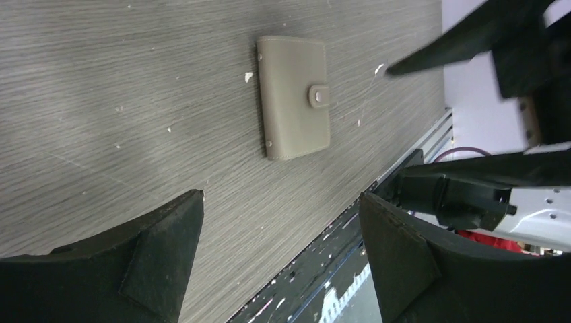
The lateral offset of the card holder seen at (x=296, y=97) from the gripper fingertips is 0.012 meters right.
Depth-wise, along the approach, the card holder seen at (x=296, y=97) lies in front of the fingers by 0.128 meters.
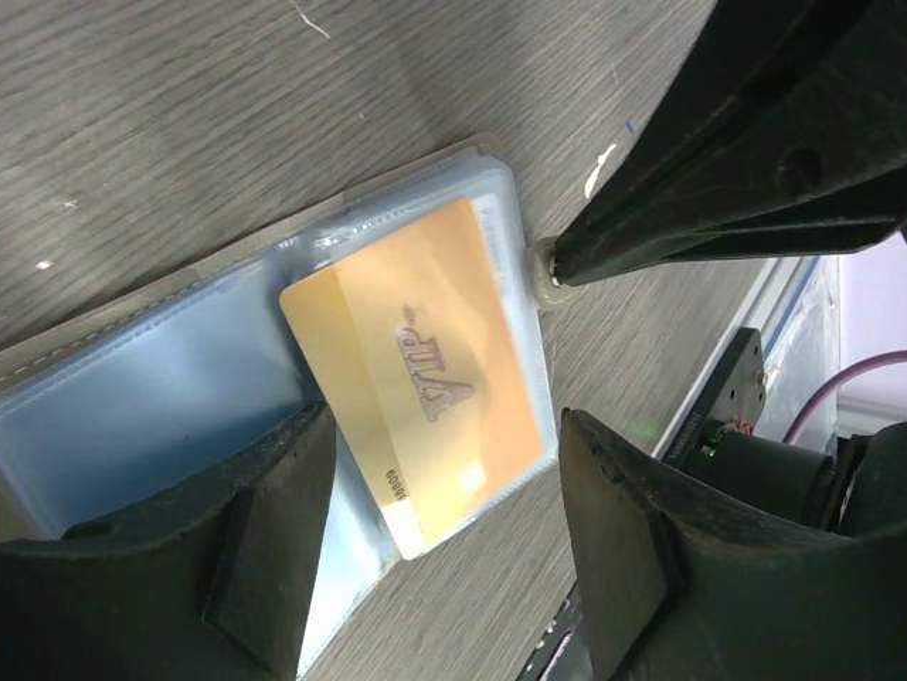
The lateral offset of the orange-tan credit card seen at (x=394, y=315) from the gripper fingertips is 0.012 meters left.
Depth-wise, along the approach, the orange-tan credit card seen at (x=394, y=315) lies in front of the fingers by 0.017 meters.
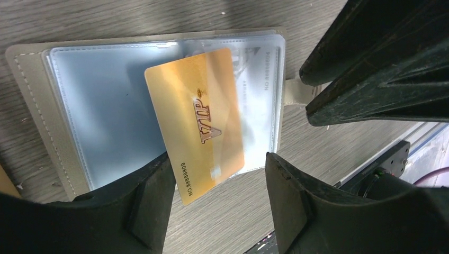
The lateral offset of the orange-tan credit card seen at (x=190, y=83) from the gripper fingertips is 0.015 meters left.
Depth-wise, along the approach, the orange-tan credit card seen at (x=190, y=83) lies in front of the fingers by 0.012 meters.
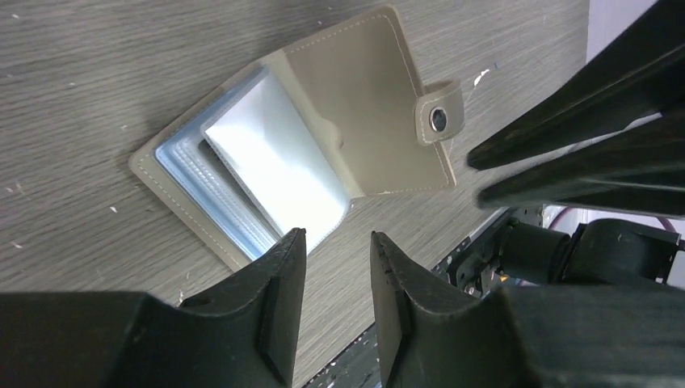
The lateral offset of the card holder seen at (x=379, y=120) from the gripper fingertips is 0.021 meters right.
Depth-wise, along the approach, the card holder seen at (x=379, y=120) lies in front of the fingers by 0.061 meters.
